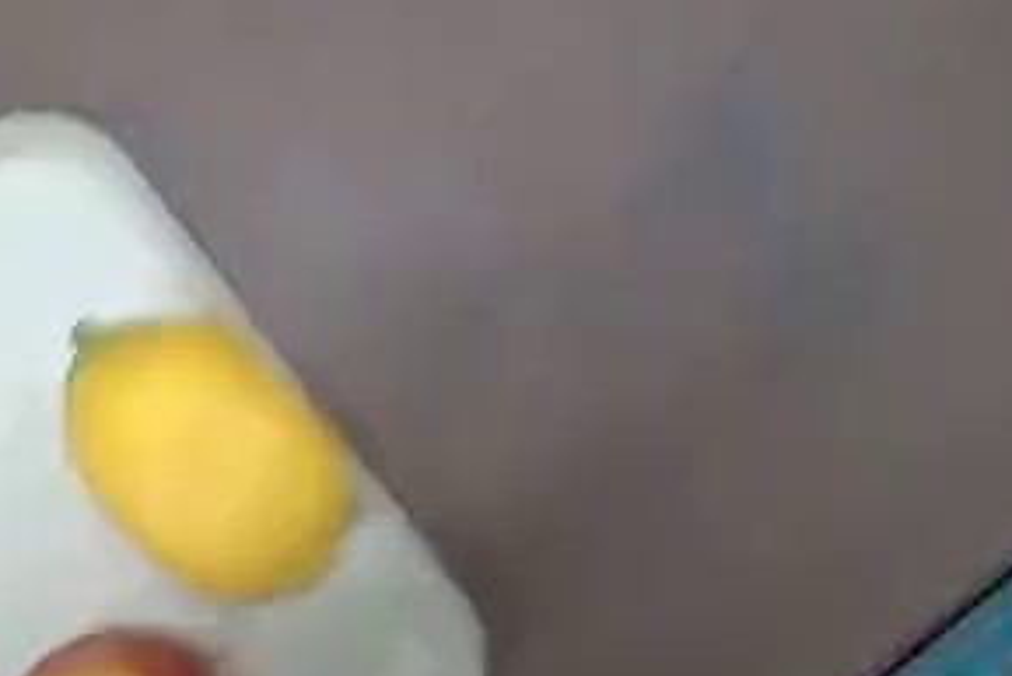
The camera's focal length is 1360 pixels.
**Question:** will need to grip the lemon at pixel <208, 457>, how wide is it
Tell me briefly.
**Answer:** I'd say 57 mm.

**Question:** camera to the lemon at pixel <208, 457> distance pls
Tell me briefly.
**Answer:** 340 mm from the camera.

**Question:** If you measured the lemon at pixel <208, 457> with a tape, what would you get along its longest side? Tell me briefly.
**Answer:** About 91 mm.

